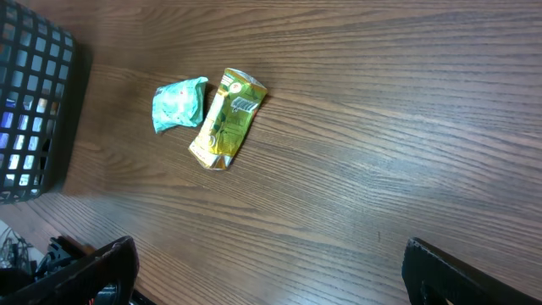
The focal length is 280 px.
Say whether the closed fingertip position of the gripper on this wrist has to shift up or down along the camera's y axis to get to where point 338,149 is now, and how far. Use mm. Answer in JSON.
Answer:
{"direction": "up", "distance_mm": 37}

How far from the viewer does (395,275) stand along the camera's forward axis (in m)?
0.30

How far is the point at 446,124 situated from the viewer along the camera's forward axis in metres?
0.29

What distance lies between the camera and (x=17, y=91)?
0.48 metres

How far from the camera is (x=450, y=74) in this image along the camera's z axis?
0.971 feet

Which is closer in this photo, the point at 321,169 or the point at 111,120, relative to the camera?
the point at 321,169

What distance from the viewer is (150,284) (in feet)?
1.48

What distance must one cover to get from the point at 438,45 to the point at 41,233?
82.1 cm

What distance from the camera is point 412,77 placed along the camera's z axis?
31.2 cm

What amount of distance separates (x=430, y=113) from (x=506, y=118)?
0.216ft

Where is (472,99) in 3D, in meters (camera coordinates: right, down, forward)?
(0.213, -0.054, 0.285)

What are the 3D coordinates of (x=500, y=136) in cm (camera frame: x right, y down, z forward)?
(23.2, -1.4, 27.2)

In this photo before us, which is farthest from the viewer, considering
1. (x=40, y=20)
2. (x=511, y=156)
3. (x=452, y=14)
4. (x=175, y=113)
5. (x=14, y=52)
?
(x=40, y=20)

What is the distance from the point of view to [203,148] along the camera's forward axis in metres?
0.36

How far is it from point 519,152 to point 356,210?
168mm

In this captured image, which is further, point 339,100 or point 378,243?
point 339,100

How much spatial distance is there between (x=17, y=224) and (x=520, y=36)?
98.6 cm

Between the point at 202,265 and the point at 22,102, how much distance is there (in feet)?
1.45

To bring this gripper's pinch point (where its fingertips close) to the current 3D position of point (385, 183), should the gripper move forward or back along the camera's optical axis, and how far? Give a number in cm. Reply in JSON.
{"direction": "forward", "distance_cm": 21.8}

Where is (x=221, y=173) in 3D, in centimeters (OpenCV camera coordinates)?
(-7.1, 3.3, 41.2)

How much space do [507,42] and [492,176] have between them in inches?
5.41

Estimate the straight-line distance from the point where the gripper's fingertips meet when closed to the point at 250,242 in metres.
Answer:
0.30

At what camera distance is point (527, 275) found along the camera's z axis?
9.96 inches

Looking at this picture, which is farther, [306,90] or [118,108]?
[118,108]

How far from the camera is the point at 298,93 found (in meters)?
0.37

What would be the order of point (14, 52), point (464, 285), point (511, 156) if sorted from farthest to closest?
point (14, 52), point (511, 156), point (464, 285)

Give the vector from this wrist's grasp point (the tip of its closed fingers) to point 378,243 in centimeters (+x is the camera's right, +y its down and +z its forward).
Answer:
(12.4, 7.0, 21.5)
